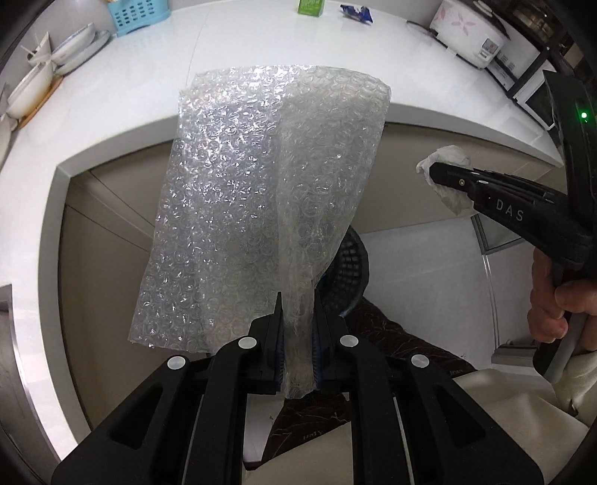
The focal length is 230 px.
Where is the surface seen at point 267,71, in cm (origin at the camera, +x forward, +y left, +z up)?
(14.5, 2.4, 14.0)

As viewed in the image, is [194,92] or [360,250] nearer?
[194,92]

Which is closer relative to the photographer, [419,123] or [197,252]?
[197,252]

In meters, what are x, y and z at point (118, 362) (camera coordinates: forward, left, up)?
(0.284, 0.326, -0.216)

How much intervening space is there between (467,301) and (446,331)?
24.7cm

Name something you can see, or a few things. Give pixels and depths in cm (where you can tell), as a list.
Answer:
- bubble wrap (261, 194): 14.9 cm
- dark mesh bin (351, 276)

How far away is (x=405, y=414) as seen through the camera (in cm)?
5.4

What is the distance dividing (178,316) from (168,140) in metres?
0.210

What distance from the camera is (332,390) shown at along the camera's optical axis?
0.213 feet

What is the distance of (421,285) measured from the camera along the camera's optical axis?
1.072 meters

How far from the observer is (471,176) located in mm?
125

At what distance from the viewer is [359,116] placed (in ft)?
0.435

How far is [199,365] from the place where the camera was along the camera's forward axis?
0.070 meters

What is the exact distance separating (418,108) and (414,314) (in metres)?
1.055

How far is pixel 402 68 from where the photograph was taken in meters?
0.272

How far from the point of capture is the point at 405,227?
1.131m

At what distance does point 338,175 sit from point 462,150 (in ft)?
0.419

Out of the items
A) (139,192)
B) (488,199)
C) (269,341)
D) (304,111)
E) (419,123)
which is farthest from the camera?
(139,192)
